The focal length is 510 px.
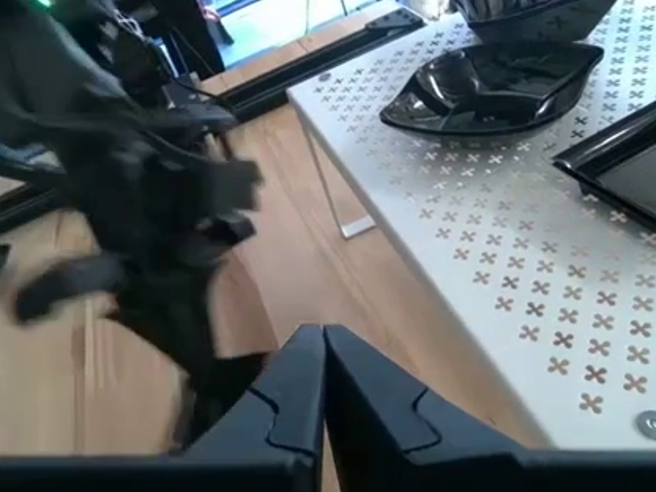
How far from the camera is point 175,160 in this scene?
0.287 m

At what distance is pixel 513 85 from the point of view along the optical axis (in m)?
0.271

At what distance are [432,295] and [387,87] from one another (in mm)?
178

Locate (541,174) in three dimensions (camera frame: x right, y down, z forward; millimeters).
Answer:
(101, -34, 255)

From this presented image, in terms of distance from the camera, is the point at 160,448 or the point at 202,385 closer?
the point at 202,385

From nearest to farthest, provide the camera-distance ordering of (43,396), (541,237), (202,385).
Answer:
(541,237), (202,385), (43,396)

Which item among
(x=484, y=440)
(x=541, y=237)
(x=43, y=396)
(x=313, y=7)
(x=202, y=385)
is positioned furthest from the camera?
(x=313, y=7)

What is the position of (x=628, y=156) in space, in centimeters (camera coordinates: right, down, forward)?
(13.2, -3.9, 23.8)

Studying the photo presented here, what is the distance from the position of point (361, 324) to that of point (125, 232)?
205 mm

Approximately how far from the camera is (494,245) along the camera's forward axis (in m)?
0.232

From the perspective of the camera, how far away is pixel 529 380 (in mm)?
185

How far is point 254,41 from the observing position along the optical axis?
3.071 metres

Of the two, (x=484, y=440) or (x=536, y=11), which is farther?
(x=536, y=11)

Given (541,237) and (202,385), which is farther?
(202,385)

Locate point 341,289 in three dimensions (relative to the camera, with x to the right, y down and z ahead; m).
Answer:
(0.010, 0.037, 0.442)

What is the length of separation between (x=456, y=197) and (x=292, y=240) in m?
0.259

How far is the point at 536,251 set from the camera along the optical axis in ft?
0.734

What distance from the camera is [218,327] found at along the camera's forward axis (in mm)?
445

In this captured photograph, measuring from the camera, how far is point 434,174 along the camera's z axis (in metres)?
0.276

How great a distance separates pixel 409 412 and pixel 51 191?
0.714 metres

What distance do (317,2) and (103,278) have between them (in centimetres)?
330.5

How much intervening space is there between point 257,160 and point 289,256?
18.0 centimetres

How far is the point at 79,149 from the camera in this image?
262mm
